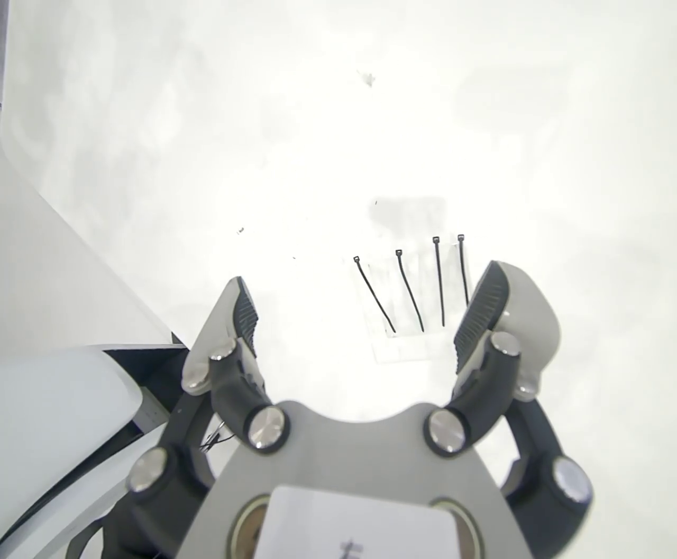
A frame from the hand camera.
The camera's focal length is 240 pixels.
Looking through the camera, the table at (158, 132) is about 29 cm away.
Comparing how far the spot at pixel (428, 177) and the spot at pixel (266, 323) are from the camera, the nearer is the spot at pixel (428, 177).
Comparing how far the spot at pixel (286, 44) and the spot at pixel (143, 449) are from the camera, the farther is the spot at pixel (143, 449).
